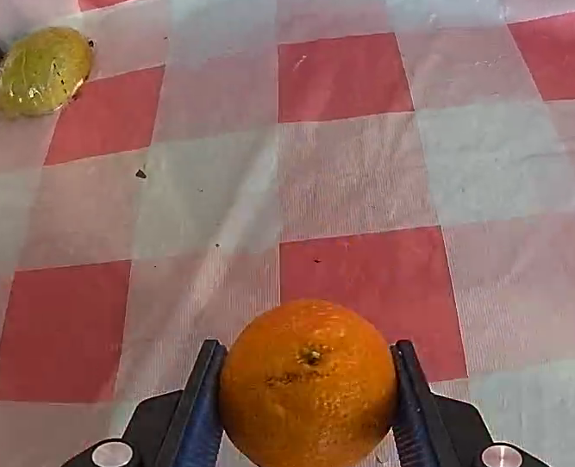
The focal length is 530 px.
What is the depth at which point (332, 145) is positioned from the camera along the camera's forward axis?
0.679ft

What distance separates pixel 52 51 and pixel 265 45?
0.364 feet

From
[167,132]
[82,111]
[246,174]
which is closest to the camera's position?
[246,174]

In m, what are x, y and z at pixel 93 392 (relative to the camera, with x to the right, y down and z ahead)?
(-0.067, 0.054, 0.169)

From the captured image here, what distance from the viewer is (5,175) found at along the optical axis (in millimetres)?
235

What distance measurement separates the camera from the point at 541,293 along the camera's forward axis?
0.160m

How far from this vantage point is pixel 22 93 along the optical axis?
24.4 centimetres

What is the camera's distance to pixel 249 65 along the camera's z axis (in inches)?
9.54

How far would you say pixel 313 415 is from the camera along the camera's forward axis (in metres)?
0.093

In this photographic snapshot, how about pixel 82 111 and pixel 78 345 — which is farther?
pixel 82 111

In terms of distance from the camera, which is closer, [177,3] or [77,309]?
[77,309]

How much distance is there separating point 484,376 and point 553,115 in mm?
116

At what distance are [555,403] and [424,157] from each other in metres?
0.102

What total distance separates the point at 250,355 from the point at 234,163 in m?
0.121

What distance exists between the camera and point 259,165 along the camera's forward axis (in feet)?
0.681

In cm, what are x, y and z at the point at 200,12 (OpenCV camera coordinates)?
(-4.8, -11.9, 26.8)

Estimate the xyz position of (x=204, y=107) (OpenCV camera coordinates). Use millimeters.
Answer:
(-37, -56, 231)

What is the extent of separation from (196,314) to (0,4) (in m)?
0.221

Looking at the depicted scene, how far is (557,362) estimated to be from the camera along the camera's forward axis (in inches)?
5.79

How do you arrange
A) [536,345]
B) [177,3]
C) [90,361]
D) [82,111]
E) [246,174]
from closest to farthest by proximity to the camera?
[536,345]
[90,361]
[246,174]
[82,111]
[177,3]

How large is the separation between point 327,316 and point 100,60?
0.224 m

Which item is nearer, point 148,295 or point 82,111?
point 148,295

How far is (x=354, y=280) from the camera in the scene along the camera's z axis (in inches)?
6.88
